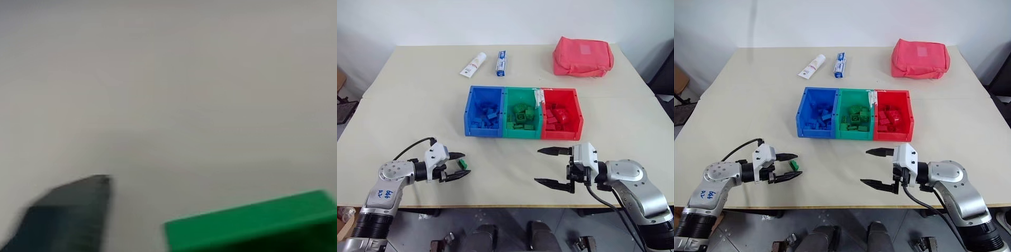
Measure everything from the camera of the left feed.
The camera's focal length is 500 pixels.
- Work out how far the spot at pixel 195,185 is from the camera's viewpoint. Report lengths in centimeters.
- 10.6 centimeters.
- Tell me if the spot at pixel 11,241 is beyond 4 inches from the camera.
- No.
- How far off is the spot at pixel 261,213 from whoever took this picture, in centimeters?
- 8.9 centimeters.
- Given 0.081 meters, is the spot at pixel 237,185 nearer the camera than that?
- No.
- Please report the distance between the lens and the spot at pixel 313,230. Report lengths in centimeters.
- 8.9 centimeters.
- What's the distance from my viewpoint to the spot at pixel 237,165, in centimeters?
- 10.8 centimeters.
